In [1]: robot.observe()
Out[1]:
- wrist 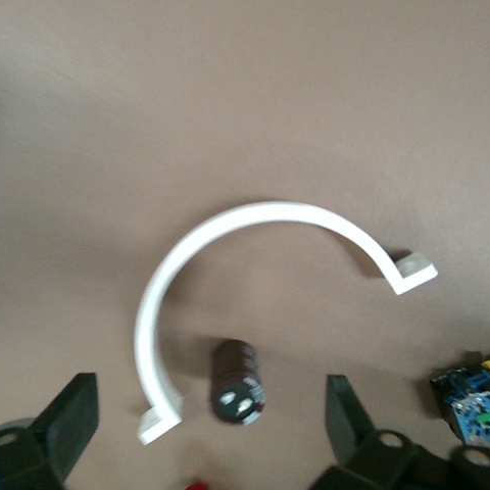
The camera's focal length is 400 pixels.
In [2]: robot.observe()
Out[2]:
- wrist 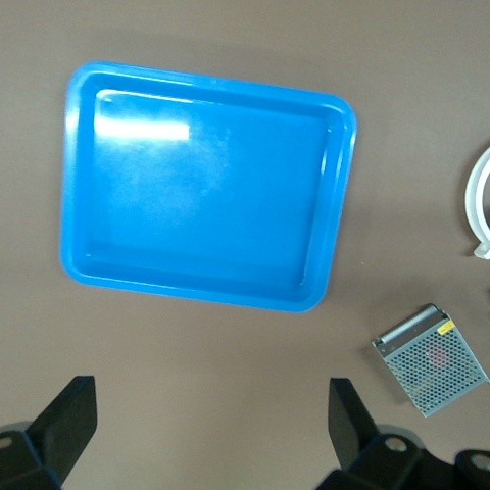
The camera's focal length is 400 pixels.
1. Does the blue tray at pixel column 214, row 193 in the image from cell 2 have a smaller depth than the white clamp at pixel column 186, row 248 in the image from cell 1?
no
